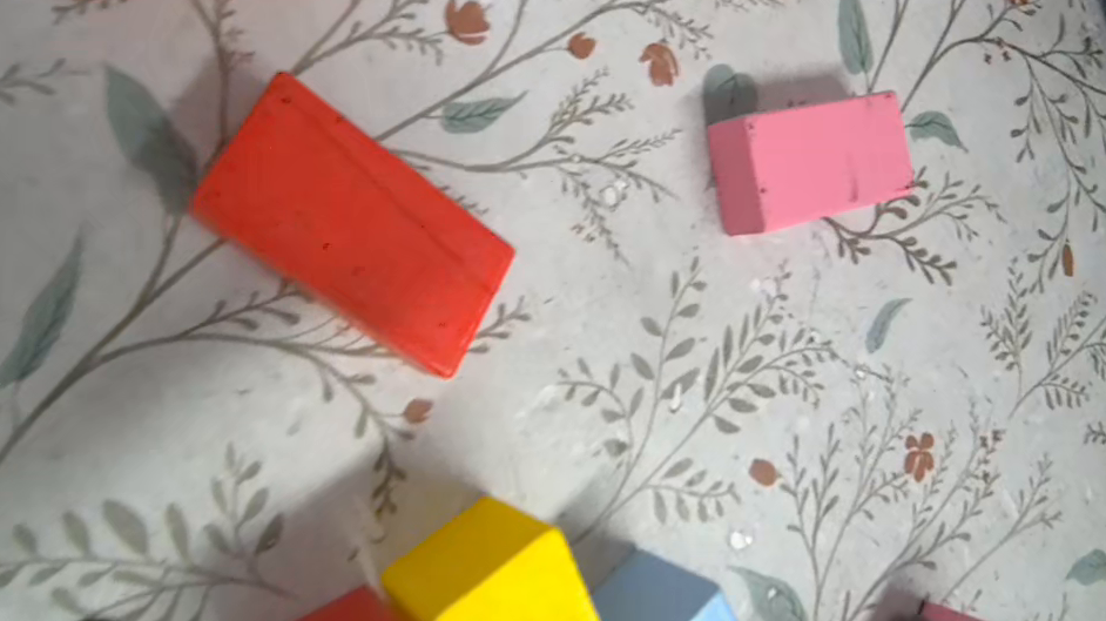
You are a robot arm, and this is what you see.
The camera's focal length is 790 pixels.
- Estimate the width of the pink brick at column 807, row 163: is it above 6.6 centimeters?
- No.
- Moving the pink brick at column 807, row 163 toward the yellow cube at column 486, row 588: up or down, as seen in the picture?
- Down.
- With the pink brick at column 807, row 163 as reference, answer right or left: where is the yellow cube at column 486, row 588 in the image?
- Left.
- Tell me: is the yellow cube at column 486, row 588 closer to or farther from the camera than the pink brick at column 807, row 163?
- Closer.
